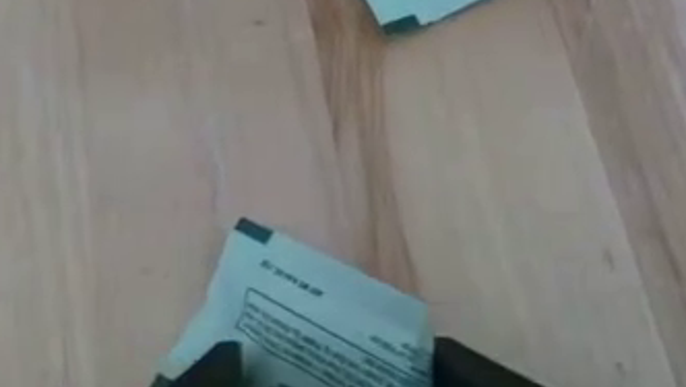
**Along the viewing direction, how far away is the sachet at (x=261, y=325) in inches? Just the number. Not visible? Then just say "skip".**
3.7

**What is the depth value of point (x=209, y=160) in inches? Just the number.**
3.9

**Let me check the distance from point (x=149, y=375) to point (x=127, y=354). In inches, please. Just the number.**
0.2

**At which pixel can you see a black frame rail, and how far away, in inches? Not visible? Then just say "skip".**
skip

